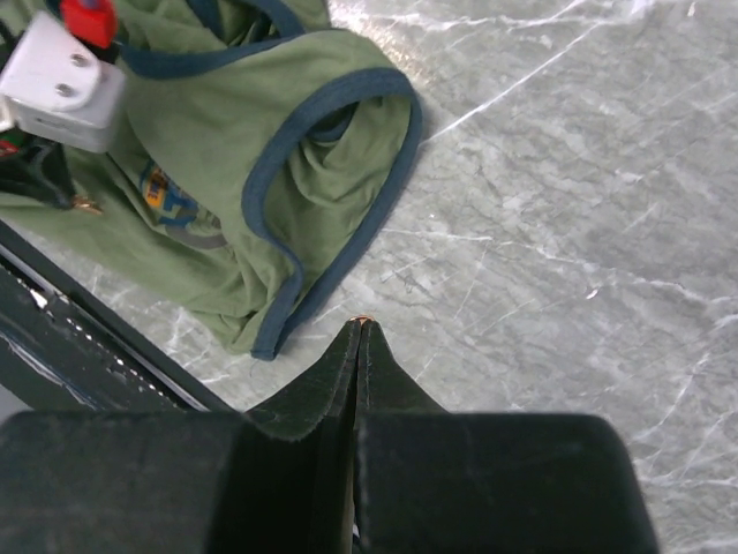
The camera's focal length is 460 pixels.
The camera sees the spot at (181, 275) at a depth of 36 centimeters.
The spot at (87, 98) appears at a camera distance of 21 centimeters.
When the spot at (323, 267) and the spot at (211, 42) are compared by distance to the camera, the closer is the spot at (211, 42).
Seen from the camera, the spot at (325, 298) lies at a depth of 37 centimeters.
Looking through the camera, the spot at (82, 233) is about 39 centimeters away.
